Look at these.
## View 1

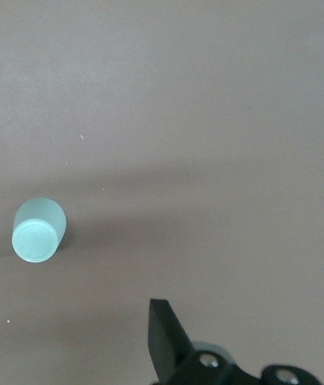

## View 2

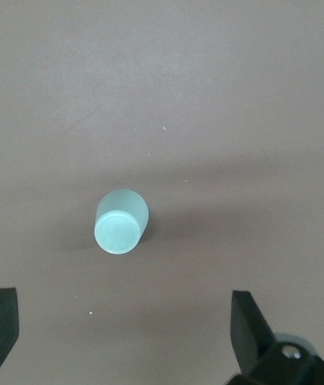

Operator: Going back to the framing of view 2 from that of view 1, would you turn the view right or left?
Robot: left
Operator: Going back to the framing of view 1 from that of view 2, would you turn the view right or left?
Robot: right
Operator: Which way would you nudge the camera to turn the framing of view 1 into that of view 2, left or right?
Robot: left
